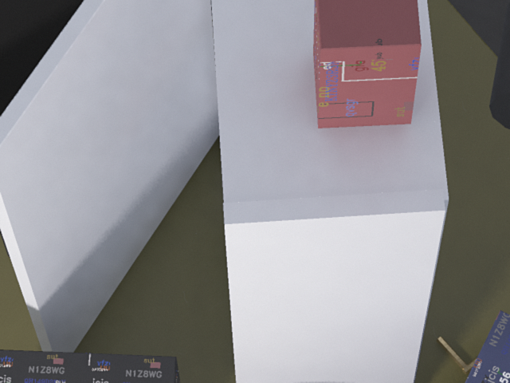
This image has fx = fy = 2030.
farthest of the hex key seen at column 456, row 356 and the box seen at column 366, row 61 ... the hex key
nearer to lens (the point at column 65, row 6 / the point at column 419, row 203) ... the point at column 419, row 203
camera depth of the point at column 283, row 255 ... 1.54 m
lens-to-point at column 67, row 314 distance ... 1.89 m
